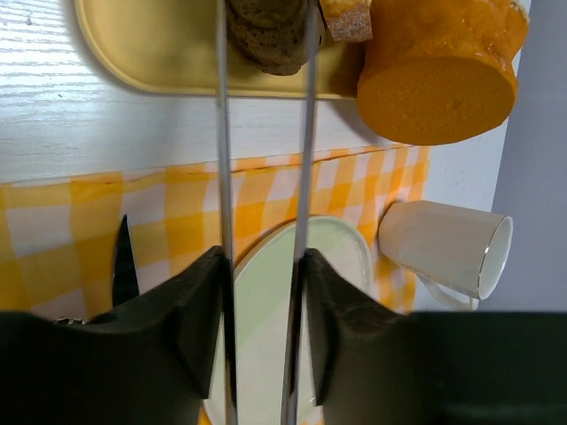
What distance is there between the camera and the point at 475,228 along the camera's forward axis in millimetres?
318

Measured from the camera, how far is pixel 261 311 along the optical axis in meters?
0.280

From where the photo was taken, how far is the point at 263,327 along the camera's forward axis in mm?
287

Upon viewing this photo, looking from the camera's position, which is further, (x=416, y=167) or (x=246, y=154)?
(x=416, y=167)

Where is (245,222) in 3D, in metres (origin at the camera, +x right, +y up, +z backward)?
(-0.027, -0.007, -0.252)

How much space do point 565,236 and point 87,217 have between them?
0.777 m

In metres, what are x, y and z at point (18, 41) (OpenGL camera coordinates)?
(-0.114, 0.074, -0.148)

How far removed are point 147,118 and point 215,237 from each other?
0.087 meters

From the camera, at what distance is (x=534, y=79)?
63.4 centimetres

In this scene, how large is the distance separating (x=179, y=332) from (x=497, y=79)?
0.801 ft

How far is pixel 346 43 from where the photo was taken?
286mm

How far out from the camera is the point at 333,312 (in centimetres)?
7.9

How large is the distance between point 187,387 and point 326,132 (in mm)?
246

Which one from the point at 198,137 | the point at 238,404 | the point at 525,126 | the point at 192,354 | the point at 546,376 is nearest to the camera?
the point at 546,376

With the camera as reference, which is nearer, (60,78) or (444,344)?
(444,344)

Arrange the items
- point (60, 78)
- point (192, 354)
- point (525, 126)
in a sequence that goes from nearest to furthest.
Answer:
1. point (192, 354)
2. point (60, 78)
3. point (525, 126)

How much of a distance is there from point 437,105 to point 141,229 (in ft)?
0.732

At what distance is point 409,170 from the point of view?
0.397 meters

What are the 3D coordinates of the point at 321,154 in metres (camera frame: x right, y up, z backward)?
(0.031, 0.048, -0.292)

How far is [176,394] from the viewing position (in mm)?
77

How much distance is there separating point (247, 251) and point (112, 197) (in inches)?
4.25

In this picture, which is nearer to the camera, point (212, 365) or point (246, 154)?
point (212, 365)

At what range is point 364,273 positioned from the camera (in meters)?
0.376
